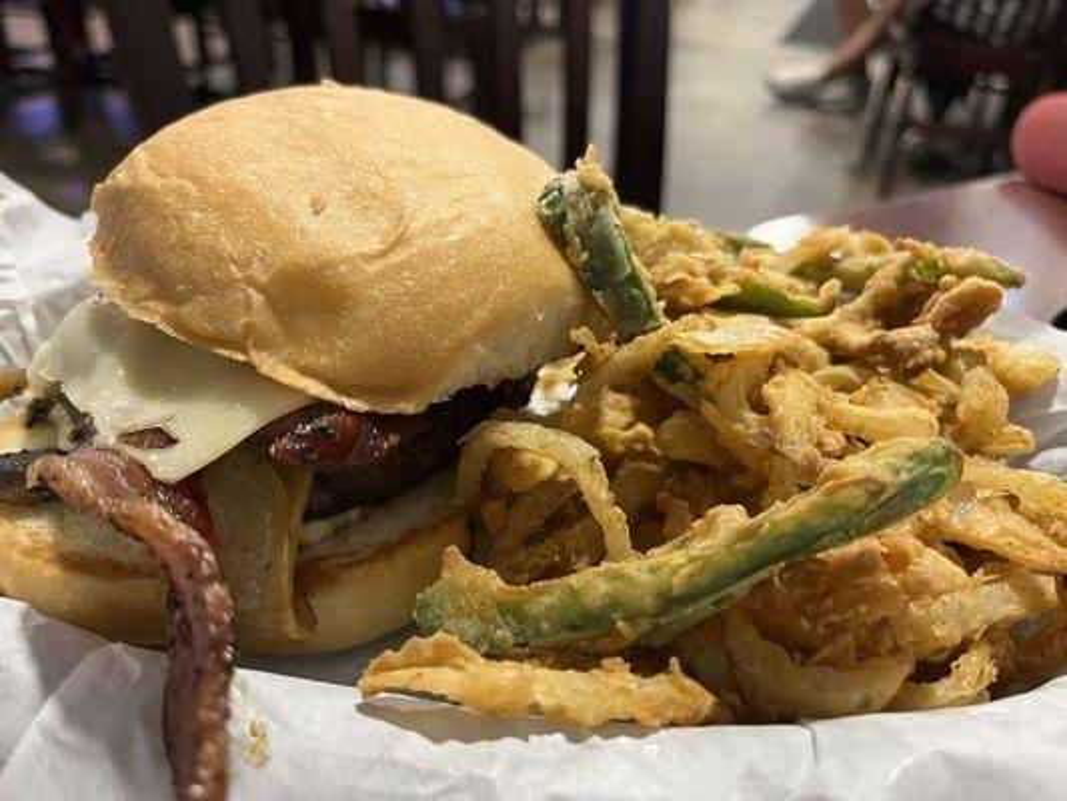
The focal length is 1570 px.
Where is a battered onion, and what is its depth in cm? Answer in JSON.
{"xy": [563, 457], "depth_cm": 32.4}
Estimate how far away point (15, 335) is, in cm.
41.7
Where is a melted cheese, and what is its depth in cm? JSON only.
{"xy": [157, 389], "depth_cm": 32.7}
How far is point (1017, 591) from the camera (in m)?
0.321
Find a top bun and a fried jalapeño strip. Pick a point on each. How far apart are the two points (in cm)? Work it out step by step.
Top bun: at (339, 245), depth ~ 32.4 cm
Fried jalapeño strip: at (687, 563), depth ~ 29.7 cm
Difference in the image plane ~ 9.4 cm
Depth difference = 32.4 - 29.7 = 2.7 cm
Total distance = sqrt(difference in the image plane**2 + depth difference**2) = sqrt(9.4**2 + 2.7**2) = 9.8 cm
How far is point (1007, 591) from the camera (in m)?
0.321
